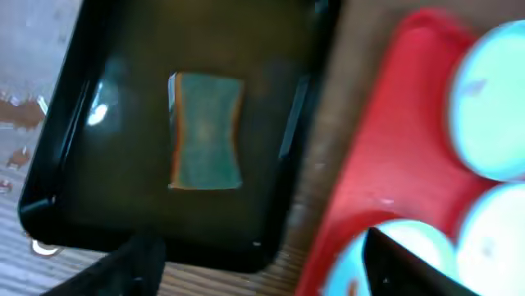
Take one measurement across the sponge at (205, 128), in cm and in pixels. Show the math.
Actual span ≈ 9.1 cm
Endpoints: (205, 74), (205, 189)
Span in the image = 189 - 74 = 115 px
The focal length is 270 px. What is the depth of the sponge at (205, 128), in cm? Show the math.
Distance = focal length × actual span / span in the image = 270 × 9.1 / 115 = 21.4 cm
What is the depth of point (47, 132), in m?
0.179
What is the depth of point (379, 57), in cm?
29.5
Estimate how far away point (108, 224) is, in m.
0.217
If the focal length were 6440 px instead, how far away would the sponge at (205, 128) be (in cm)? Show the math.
Distance = focal length × actual span / span in the image = 6440 × 9.1 / 115 = 509.6 cm
